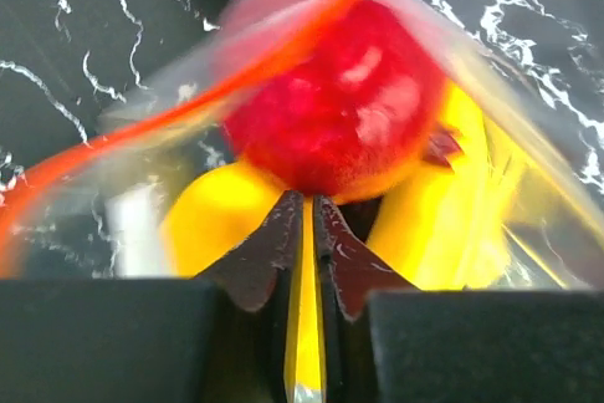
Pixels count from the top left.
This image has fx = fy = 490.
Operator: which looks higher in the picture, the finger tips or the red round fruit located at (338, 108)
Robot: the red round fruit located at (338, 108)
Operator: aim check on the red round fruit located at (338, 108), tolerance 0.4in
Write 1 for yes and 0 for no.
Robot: 0
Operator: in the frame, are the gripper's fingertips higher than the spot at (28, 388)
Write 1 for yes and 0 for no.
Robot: 1
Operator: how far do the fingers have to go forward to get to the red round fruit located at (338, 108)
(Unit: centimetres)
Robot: 2.4
